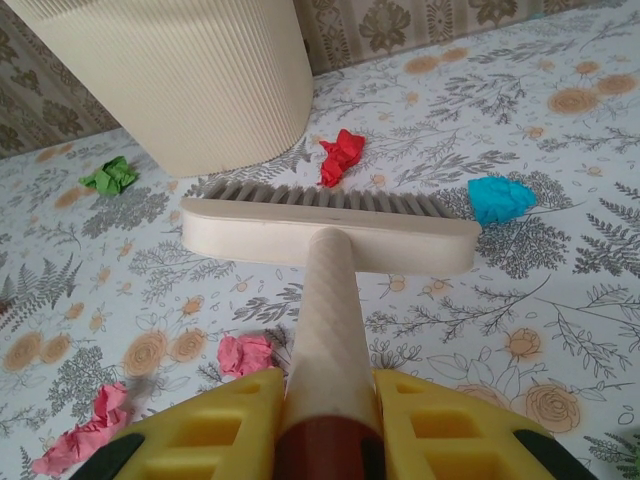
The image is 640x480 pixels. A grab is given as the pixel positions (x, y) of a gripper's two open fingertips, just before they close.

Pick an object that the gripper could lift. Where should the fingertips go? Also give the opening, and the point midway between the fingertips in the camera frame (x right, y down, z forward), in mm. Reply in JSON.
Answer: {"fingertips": [[318, 164], [370, 160]], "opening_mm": 55, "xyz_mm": [21, -78, 395]}

